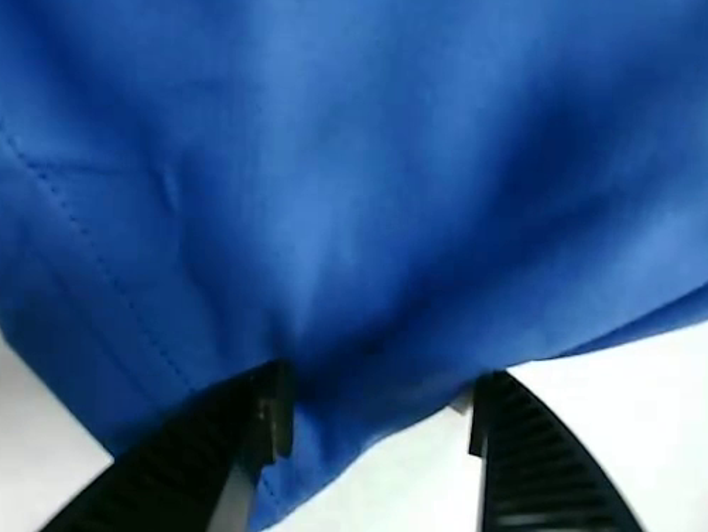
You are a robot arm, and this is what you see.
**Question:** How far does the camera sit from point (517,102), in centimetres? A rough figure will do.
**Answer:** 12 centimetres

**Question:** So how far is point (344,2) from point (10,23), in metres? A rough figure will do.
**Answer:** 0.05 metres

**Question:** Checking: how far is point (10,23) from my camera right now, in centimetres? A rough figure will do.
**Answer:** 10 centimetres

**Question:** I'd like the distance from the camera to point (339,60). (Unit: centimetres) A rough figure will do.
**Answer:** 11 centimetres

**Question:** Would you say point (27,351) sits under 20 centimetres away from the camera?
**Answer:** yes

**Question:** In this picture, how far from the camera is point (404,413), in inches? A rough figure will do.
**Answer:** 5 inches

